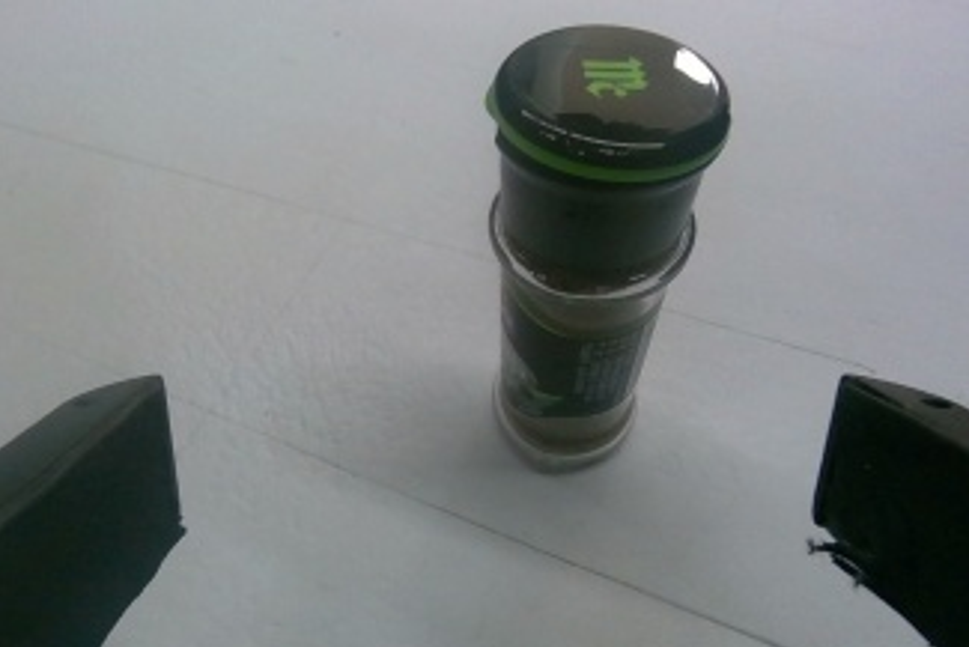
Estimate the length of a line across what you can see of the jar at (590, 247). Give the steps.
Physical size: about 4.0 cm
Edge pixels: (493, 247), (693, 247)
Size in pixels = 693 - 493 = 200 px
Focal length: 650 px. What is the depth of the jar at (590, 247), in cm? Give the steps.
Depth = focal length * physical size / size in pixels = 650 * 4.0 / 200 = 13.0 cm
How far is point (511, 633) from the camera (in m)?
0.165
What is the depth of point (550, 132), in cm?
10.6
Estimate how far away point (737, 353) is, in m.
0.208
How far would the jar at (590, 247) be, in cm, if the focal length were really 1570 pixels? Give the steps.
Depth = focal length * physical size / size in pixels = 1570 * 4.0 / 200 = 31.4 cm
